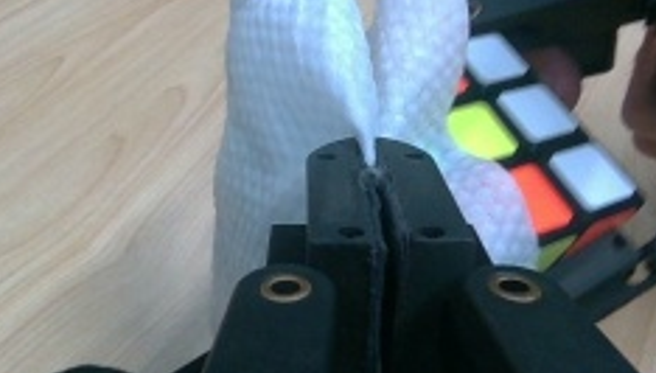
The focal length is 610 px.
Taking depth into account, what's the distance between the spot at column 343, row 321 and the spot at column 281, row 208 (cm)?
4.5 centimeters
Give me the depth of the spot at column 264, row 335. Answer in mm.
64 millimeters
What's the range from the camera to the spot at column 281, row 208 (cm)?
12.2 centimeters
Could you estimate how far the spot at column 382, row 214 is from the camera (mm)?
92 millimeters
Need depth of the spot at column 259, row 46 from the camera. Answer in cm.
13.2 centimeters
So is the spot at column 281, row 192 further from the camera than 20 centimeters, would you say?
No
